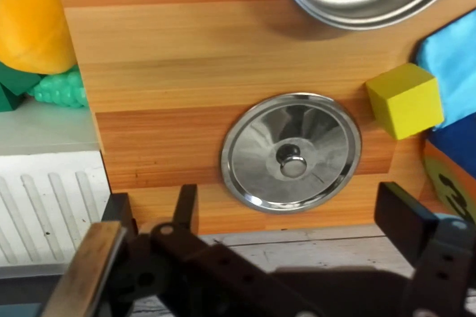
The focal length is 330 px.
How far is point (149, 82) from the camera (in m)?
0.19
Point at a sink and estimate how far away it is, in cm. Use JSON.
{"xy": [21, 129], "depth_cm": 23.9}
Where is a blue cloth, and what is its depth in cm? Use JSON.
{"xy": [473, 68], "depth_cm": 19.4}
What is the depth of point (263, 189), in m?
0.23
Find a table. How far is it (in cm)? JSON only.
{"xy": [161, 144], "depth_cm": 21.3}
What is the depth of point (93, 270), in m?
0.09
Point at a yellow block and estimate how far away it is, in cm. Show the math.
Pixel: (405, 101)
Edges: (394, 68), (418, 132)
Span in the image = √((418 − 394)² + (132 − 68)²) = 68 px
Real span ≈ 4.0 cm
Depth = focal length × real span ÷ span in the image = 330 × 4.0 ÷ 68 = 19.4 cm
